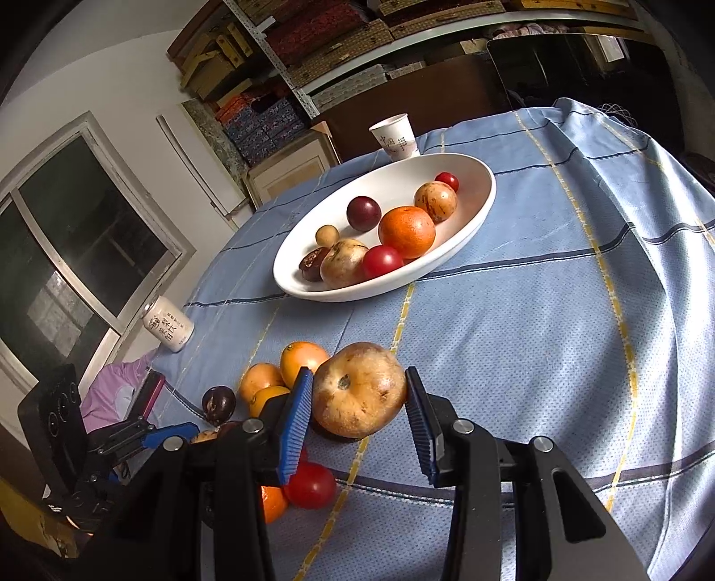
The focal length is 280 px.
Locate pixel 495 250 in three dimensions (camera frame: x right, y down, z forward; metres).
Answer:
(0.112, -0.045, 0.205)

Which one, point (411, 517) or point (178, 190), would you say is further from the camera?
point (178, 190)

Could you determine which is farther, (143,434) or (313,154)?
(313,154)

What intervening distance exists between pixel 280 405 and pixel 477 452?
6.9 centimetres

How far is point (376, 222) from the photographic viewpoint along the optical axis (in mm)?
300

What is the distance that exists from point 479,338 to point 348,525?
140 millimetres

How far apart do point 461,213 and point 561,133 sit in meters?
0.24

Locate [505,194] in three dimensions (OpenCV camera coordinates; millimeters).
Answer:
(154, -117, 247)

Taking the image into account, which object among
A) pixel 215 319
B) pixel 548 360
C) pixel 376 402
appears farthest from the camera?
pixel 215 319

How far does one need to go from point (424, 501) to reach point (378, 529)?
0.097 ft

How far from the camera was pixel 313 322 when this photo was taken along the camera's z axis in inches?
10.11

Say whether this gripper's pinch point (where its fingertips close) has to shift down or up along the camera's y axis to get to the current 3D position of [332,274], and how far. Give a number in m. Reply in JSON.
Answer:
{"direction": "up", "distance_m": 0.061}

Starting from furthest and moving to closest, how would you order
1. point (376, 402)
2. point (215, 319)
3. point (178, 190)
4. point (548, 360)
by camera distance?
point (178, 190) → point (215, 319) → point (548, 360) → point (376, 402)

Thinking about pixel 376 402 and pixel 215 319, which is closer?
pixel 376 402

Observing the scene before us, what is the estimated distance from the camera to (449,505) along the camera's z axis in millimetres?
105

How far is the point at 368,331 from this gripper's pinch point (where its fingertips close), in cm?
8.7

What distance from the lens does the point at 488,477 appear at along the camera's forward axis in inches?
2.09

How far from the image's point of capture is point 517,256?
0.19m

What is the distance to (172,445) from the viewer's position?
6.1 centimetres

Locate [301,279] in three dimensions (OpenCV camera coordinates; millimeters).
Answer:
(-62, -27, 289)

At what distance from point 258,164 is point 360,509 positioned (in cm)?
178.4

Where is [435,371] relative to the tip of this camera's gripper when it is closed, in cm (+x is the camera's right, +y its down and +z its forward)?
(4.6, 0.5, 3.6)

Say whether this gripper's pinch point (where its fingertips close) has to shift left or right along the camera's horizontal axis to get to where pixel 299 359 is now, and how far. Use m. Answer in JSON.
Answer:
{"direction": "left", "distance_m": 0.042}

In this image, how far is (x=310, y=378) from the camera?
118 mm

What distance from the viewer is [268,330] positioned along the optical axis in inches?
11.31

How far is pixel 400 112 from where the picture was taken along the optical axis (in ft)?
3.37

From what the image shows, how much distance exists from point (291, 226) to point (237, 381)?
0.32 meters
